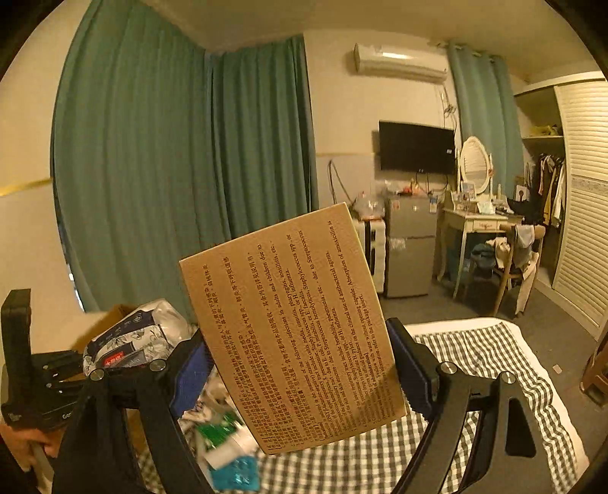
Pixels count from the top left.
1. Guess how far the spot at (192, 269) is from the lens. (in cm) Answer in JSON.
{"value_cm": 9}
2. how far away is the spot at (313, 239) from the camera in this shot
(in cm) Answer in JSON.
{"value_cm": 9}
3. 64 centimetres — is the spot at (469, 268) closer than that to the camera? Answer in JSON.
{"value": false}
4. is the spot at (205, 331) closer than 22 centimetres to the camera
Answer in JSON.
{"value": true}
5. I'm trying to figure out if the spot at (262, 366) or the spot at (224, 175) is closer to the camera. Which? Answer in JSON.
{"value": "spot at (262, 366)"}
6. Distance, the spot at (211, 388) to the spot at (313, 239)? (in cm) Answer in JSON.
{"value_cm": 41}
